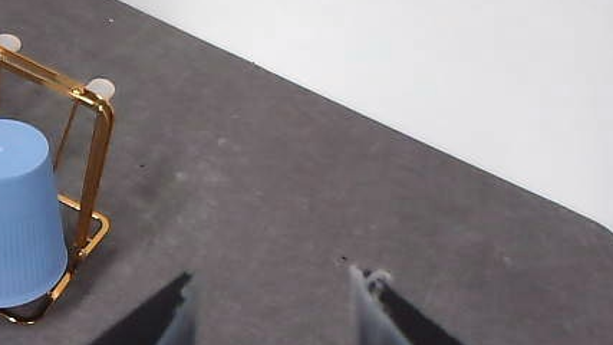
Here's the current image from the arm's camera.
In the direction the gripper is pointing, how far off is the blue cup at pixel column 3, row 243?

9.6 inches

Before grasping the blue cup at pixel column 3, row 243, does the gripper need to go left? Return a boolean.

true

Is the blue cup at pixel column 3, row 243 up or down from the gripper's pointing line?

down

